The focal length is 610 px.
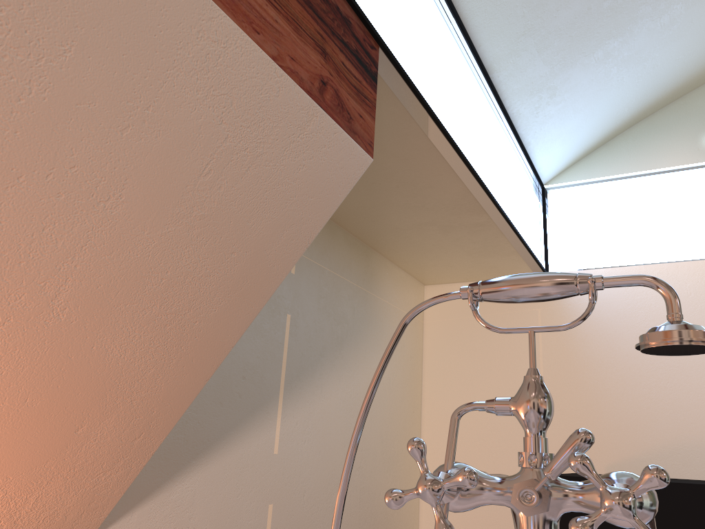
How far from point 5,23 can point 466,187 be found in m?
1.97

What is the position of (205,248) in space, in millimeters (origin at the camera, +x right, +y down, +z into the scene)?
(-324, -89, 1345)

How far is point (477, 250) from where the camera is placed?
3.35 meters

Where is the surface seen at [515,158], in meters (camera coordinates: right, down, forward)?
(0.92, -0.74, 3.45)

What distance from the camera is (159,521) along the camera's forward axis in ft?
6.20

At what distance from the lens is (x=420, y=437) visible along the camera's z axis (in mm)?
3812

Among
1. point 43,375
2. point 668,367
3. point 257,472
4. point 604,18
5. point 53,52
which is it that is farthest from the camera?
point 668,367

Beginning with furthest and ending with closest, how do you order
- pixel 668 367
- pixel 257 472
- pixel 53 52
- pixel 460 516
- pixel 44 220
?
pixel 460 516
pixel 668 367
pixel 257 472
pixel 44 220
pixel 53 52

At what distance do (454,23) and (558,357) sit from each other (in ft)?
6.55

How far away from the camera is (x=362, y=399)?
315 cm

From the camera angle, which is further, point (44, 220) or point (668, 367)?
point (668, 367)

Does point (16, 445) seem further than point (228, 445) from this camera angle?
No

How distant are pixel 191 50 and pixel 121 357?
2.21ft

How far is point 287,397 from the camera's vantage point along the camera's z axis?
2548 mm

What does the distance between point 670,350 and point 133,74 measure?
0.91 metres

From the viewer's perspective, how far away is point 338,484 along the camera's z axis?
113 inches

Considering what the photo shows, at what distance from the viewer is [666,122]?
12.2 ft

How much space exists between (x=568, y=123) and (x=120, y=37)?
3.02 metres

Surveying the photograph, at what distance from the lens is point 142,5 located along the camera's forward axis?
3.22 feet

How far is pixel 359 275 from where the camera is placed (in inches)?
128

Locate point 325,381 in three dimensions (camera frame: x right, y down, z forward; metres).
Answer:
(-0.13, 0.43, 2.83)

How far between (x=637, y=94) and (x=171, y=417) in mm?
3218

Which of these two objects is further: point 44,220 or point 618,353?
point 618,353
